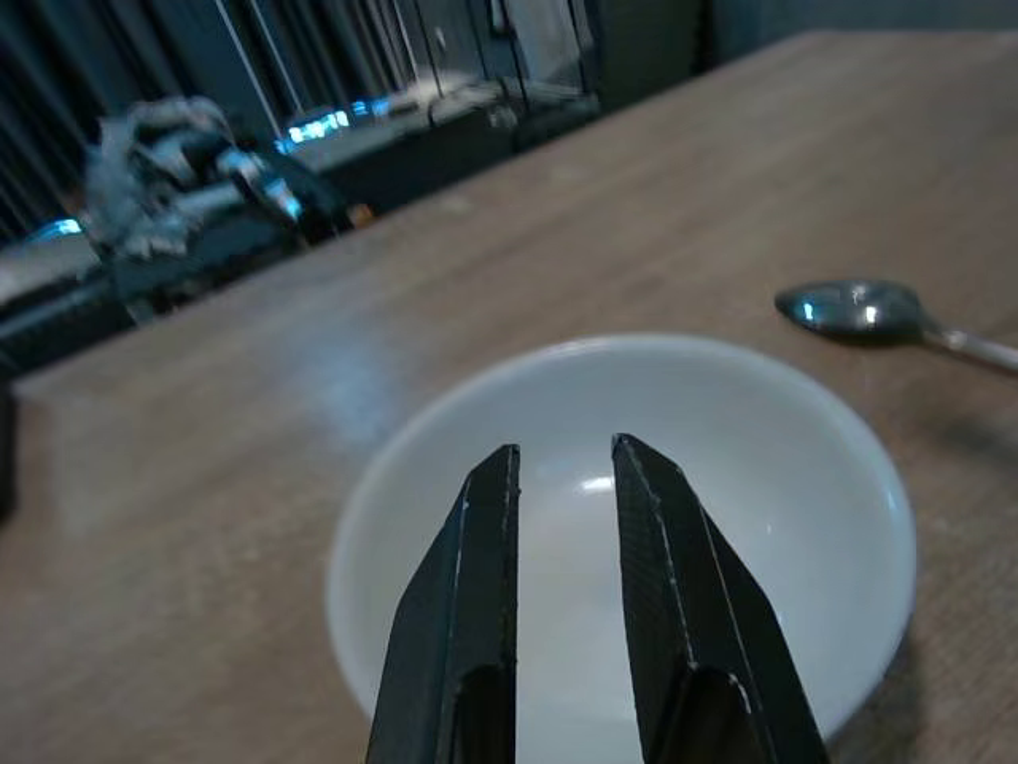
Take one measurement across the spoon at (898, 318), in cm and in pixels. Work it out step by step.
Physical span ≈ 2.5 cm
Endpoints: (894, 342), (905, 287)
Span in pixels = √((905 - 894)² + (342 - 287)²) = 56 px
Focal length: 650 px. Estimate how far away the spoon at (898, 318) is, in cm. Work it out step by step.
Depth = focal length · physical span / span in pixels = 650 · 2.5 / 56 = 29.0 cm
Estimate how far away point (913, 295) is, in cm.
27.6
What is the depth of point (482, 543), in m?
0.080
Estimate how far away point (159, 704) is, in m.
0.223
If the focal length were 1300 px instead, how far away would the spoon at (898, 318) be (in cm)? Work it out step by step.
Depth = focal length · physical span / span in pixels = 1300 · 2.5 / 56 = 58.0 cm
